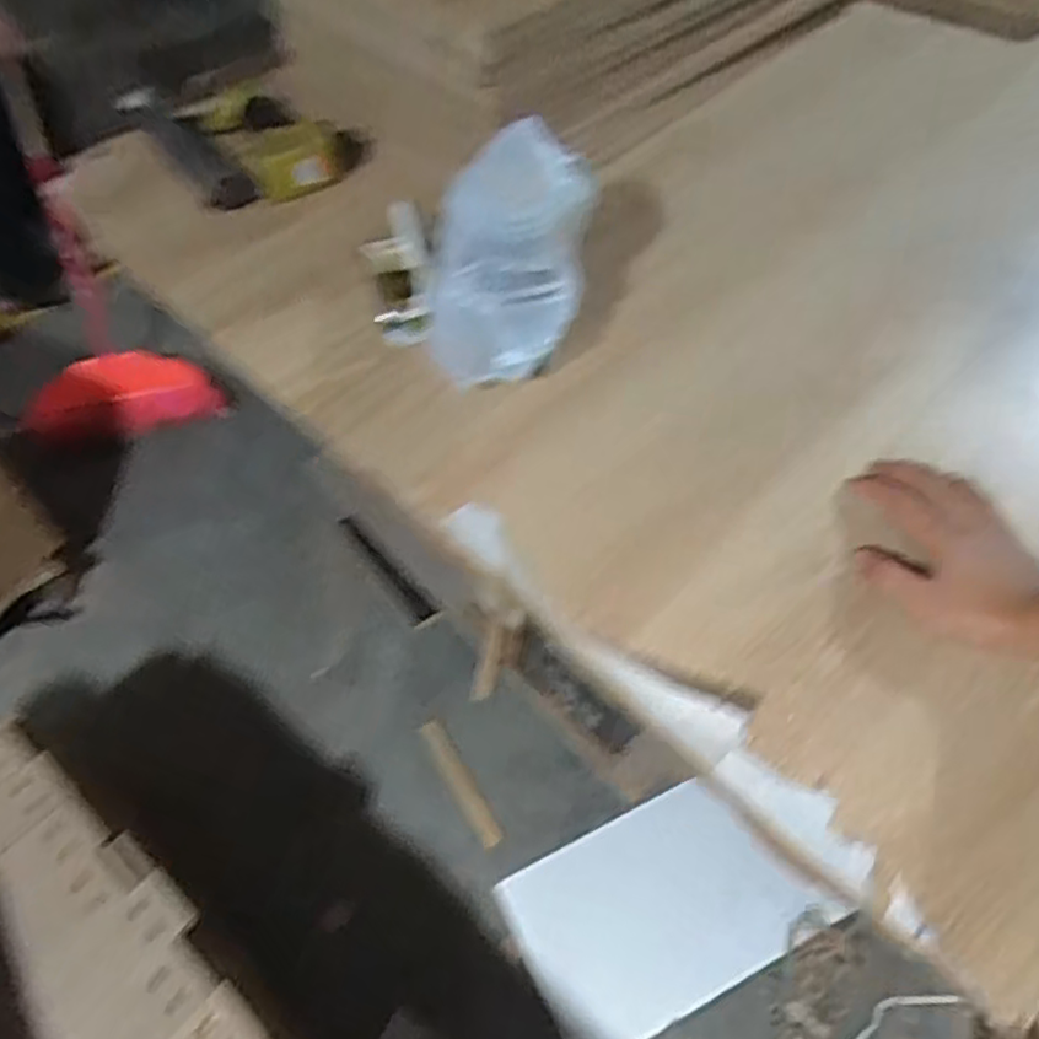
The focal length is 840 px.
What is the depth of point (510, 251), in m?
0.648
